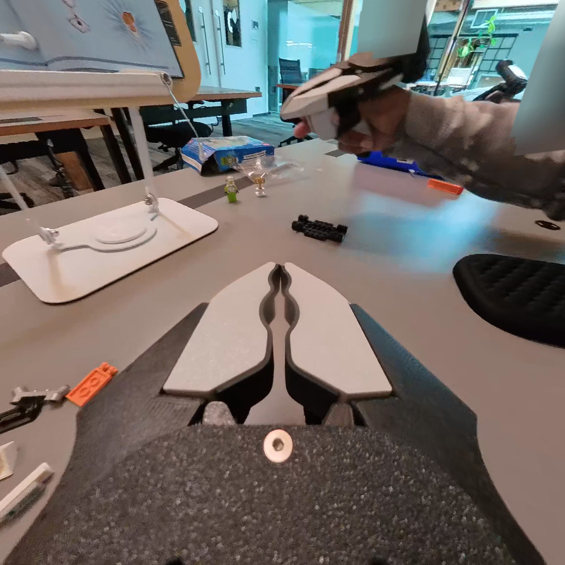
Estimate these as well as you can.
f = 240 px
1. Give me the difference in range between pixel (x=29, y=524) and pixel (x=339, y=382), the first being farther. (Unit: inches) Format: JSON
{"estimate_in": 2.3}
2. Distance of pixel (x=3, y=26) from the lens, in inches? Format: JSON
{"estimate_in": 7.2}
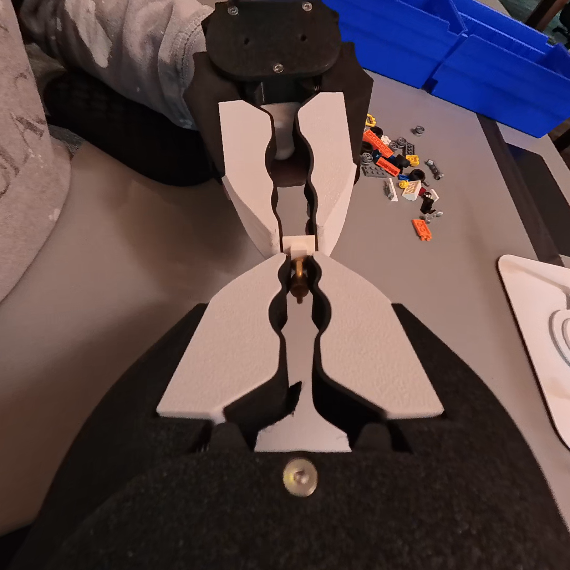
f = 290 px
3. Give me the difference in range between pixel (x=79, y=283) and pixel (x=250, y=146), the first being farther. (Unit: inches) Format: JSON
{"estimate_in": 2.9}
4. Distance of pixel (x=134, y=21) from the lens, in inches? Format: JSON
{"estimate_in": 9.2}
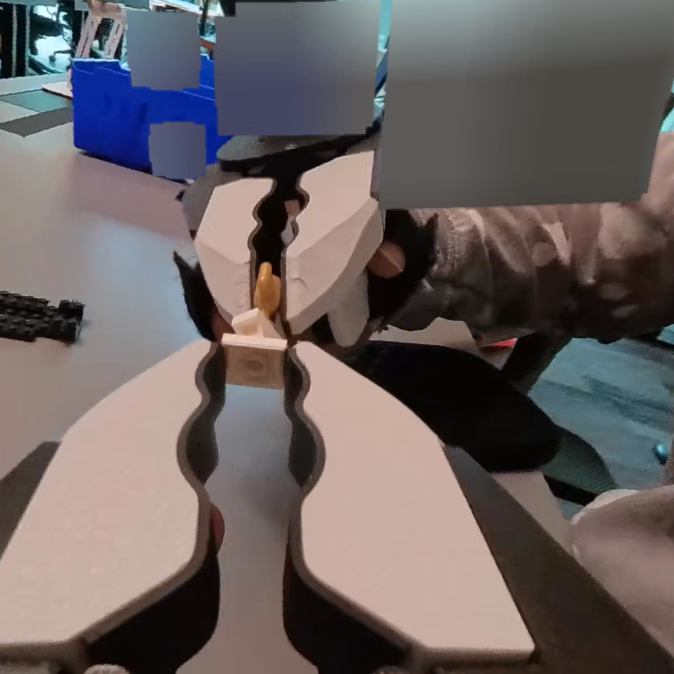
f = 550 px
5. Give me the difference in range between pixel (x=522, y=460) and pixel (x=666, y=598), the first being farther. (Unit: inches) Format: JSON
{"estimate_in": 5.0}
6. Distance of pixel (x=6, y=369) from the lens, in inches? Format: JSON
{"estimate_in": 11.0}
